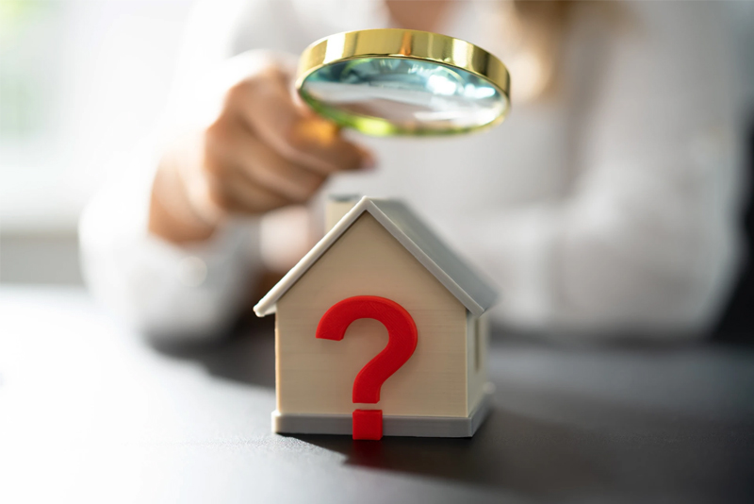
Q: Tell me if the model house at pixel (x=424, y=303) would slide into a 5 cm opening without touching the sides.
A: no
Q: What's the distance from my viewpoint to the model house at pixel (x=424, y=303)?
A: I'd say 25.9 cm.
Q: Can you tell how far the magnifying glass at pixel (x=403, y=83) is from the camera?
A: Roughly 27.8 cm from the viewpoint.
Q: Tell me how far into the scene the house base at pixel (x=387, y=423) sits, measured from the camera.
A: 26.0 cm.
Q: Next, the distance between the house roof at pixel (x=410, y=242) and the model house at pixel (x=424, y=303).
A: I get 2.0 cm.
